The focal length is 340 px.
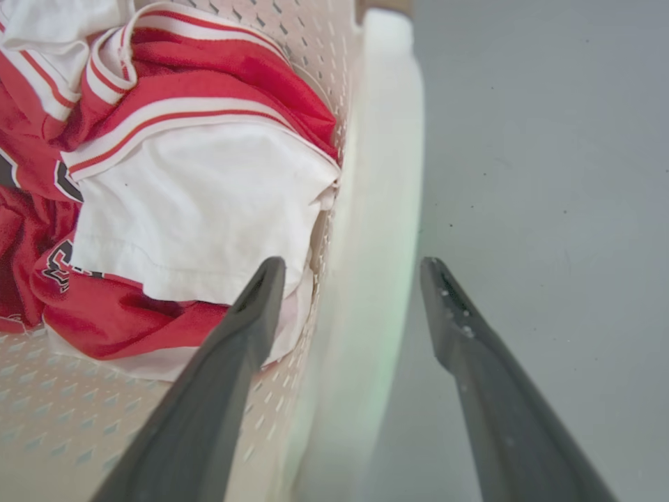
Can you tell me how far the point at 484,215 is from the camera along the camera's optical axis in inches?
8.46

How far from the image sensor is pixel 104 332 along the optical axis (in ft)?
0.653

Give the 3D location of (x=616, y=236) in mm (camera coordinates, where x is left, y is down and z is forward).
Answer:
(-178, -9, 208)

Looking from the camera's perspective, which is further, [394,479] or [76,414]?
[394,479]

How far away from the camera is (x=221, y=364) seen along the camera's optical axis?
77 mm

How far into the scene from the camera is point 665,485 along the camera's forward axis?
0.221 metres

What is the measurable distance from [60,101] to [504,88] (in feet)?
0.803

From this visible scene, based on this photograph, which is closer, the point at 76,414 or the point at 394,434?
the point at 76,414

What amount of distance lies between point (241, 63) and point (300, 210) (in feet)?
0.263

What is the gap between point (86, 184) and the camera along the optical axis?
187 millimetres

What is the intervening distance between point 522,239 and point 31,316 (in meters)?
0.313

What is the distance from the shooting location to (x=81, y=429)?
0.167m

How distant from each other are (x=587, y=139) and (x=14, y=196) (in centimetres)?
35.3

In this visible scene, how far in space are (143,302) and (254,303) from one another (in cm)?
14.0

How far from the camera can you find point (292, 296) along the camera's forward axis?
7.92 inches

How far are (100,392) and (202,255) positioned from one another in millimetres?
94

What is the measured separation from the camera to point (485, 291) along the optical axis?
223 millimetres

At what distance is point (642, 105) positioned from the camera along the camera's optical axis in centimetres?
19.3

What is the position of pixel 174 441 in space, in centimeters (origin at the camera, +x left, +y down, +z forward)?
(2.9, 3.4, 6.2)

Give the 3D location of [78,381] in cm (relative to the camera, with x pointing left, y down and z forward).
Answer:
(14.3, 7.3, 19.2)
